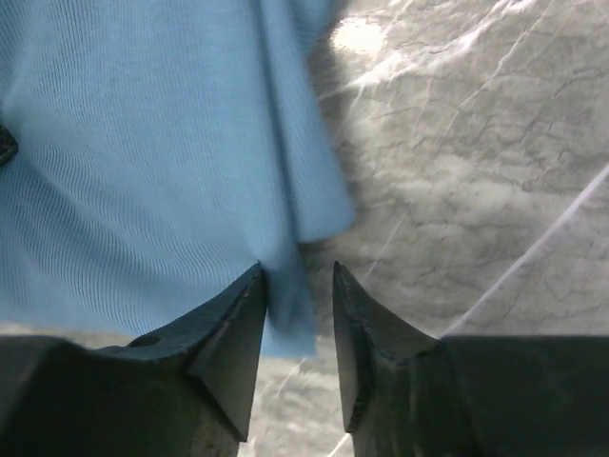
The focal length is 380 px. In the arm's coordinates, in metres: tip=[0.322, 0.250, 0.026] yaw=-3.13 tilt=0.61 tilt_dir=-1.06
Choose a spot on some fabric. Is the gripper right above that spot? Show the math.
Fabric: pixel (174, 166)
Where the gripper would land: (300, 271)
Error right in the picture ≈ -0.054 m
Error up in the picture ≈ 0.040 m
Picture right, in the arm's axes = (cos(yaw), sin(yaw)) = (cos(-3.13), sin(-3.13)) = (-1.000, -0.012)
Picture up, in the arm's axes = (-sin(yaw), cos(yaw)) = (0.012, -1.000)
Move = error right × picture right + error up × picture up = -0.054 × (-1.000, -0.012) + 0.040 × (0.012, -1.000) = (0.054, -0.039) m
Goal = tip + move = (0.322, 0.250) + (0.054, -0.039) = (0.376, 0.211) m
Distance to move = √(0.054² + (-0.039)²) = 0.067 m
Lined up (within 0.02 m)? 0.067 ≥ 0.02, so no
